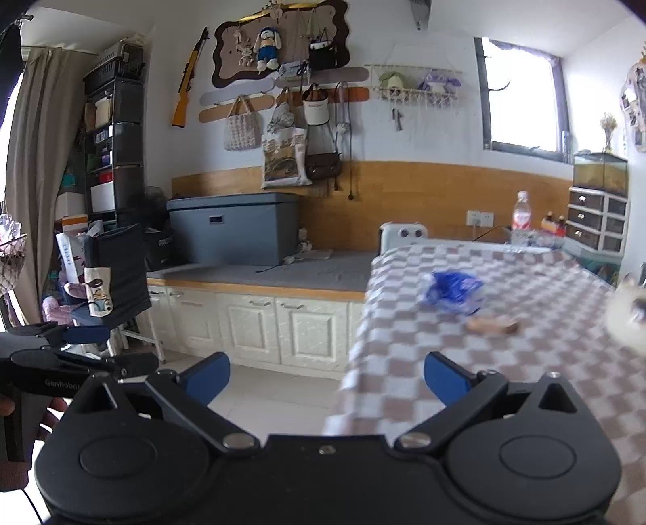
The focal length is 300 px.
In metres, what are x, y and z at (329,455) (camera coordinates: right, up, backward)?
(0.000, -0.035, -0.053)

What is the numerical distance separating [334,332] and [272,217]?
0.640 meters

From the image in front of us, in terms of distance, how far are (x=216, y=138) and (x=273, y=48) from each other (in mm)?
720

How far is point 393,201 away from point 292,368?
3.538ft

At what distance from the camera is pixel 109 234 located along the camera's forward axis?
43.79 inches

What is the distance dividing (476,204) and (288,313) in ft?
3.971

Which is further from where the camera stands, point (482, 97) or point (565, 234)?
point (482, 97)

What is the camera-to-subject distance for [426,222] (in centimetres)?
165.8

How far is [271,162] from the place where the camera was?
1638 mm

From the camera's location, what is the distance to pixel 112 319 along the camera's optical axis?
115.6 cm

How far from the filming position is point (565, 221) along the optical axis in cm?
123.9

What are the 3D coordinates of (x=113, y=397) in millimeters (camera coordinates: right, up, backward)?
(-61, -33, -64)

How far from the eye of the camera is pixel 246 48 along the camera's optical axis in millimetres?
1496

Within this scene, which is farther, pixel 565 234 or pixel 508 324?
pixel 565 234

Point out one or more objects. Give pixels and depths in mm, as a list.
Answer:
- chair [117,279]: 1178 mm
- grey box [234,226]: 1521 mm
- wrapper [454,292]: 524 mm
- scrap [493,324]: 428 mm
- plastic bottle [521,216]: 798 mm

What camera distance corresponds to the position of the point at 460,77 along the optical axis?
1347 millimetres

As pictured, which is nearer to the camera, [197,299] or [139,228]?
[139,228]

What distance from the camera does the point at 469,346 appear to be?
39.6 cm
